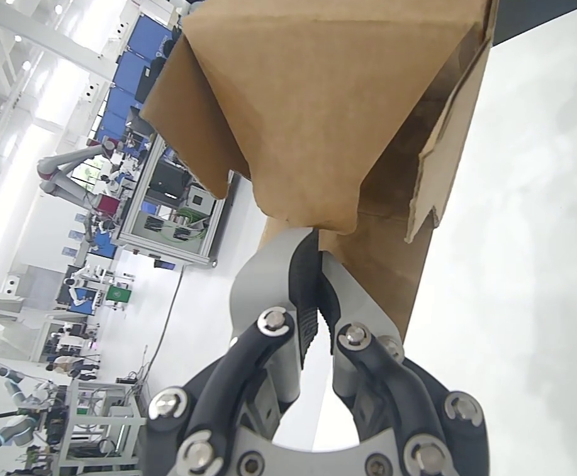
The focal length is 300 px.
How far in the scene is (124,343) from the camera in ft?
18.858

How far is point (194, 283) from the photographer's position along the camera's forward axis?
137.42 inches

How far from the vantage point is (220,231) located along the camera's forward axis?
3294 mm

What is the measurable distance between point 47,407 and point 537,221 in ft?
14.381

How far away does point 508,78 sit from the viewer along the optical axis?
466 millimetres

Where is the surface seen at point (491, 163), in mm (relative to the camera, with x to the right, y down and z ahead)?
(318, -118, 447)

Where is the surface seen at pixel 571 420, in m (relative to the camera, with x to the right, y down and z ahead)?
(0.304, 0.196, 0.269)

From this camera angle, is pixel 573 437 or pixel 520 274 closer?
pixel 573 437

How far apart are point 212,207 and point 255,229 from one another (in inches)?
28.84

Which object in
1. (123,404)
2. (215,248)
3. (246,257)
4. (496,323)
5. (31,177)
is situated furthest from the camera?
(31,177)

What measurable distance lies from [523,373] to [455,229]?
228 mm

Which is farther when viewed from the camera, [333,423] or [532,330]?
[333,423]

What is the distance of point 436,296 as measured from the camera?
45.3 cm

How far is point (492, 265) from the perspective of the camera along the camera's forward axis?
1.305 feet

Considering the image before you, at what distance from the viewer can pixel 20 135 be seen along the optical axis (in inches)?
285.28

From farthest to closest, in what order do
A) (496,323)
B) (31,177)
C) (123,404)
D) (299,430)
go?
(31,177)
(123,404)
(299,430)
(496,323)

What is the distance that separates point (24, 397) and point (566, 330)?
4946mm

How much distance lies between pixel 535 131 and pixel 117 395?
4.825 m

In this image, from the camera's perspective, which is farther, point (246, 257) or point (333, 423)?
point (246, 257)

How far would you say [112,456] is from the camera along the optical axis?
3.262 metres

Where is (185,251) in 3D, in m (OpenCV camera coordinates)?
(-0.998, 0.136, 2.996)

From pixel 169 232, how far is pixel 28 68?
7.453 meters

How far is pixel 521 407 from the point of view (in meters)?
0.312
